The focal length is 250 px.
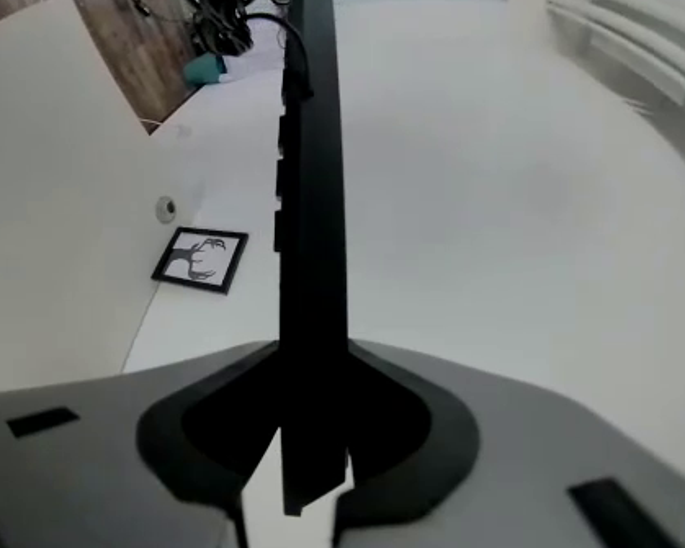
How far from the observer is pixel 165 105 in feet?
3.633

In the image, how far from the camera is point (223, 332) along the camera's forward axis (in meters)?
0.437

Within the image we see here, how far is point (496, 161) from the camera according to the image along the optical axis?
568 millimetres

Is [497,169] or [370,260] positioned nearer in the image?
[370,260]

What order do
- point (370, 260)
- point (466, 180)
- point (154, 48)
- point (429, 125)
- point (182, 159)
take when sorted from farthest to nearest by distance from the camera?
point (154, 48) → point (182, 159) → point (429, 125) → point (466, 180) → point (370, 260)

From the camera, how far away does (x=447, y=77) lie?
2.734 ft

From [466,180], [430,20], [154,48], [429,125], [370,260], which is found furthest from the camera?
[430,20]

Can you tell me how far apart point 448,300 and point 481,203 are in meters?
0.252

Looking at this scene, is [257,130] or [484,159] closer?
[484,159]

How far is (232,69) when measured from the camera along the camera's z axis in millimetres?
1157

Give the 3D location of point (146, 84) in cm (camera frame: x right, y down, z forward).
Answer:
(-117.4, -108.9, 91.9)

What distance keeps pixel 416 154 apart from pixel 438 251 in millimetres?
308

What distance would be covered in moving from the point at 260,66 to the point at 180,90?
619 mm

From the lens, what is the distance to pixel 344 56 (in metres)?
1.097

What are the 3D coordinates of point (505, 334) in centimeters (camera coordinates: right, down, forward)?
(27.3, 10.9, 38.8)

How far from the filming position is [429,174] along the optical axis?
1.867ft

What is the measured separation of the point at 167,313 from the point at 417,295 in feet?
1.664

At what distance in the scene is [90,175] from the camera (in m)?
0.282

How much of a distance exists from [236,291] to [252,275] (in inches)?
1.85

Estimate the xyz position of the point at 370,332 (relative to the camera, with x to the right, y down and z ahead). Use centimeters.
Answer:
(4.6, 9.8, 41.8)

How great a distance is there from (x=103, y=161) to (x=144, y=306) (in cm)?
32.2

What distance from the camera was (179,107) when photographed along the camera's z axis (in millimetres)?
1192
